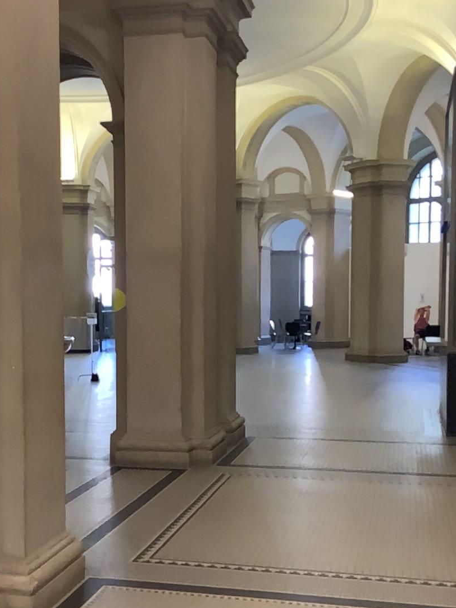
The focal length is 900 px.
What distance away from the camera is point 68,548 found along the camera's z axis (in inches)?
181

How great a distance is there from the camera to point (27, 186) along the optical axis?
427 cm

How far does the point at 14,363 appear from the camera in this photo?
14.0ft

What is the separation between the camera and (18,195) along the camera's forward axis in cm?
425

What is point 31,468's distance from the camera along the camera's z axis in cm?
435

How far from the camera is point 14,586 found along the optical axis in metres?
4.21
